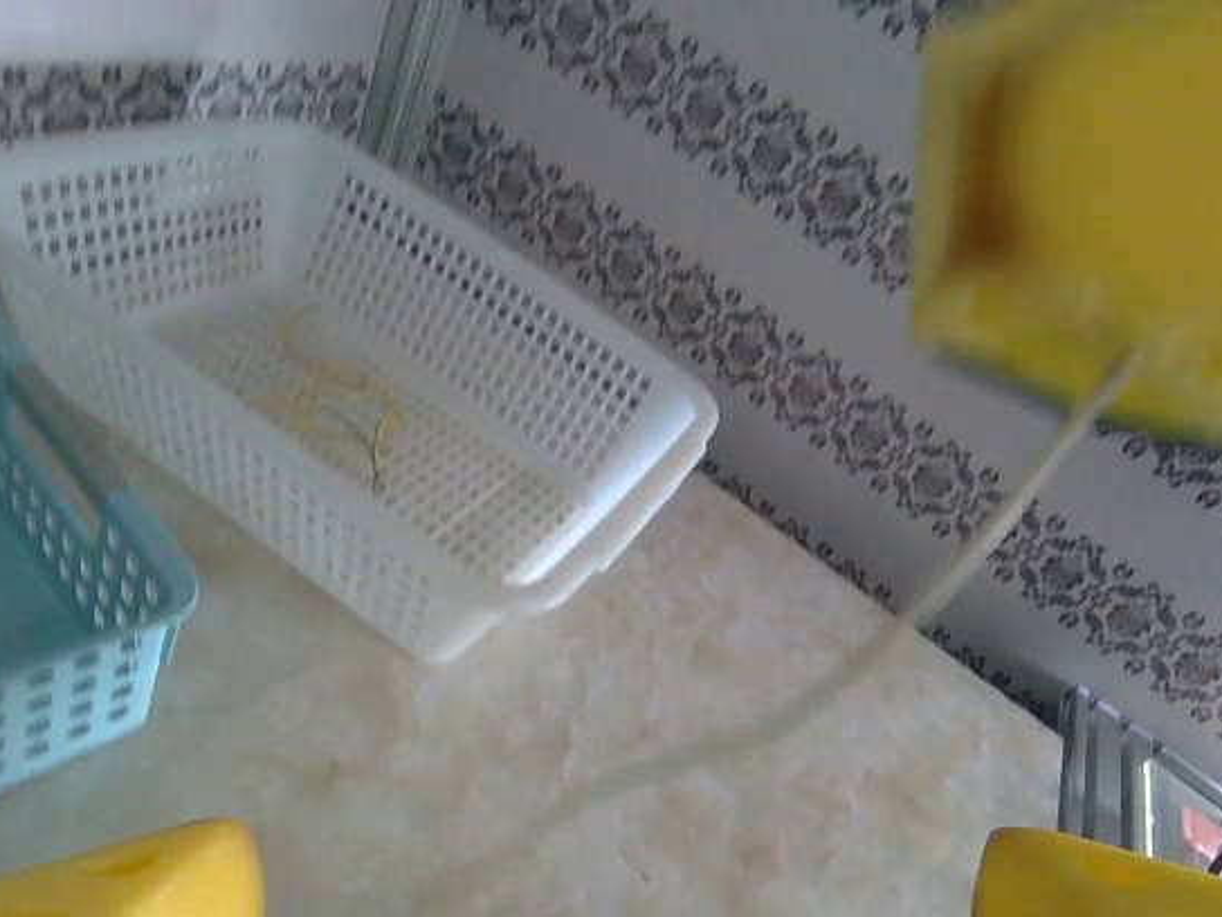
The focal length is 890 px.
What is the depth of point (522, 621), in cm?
49.8
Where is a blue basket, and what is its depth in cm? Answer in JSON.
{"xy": [50, 589], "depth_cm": 38.5}
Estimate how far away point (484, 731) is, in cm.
43.7
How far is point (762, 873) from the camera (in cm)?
44.8
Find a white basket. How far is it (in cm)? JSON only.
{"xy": [165, 257], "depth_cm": 51.7}
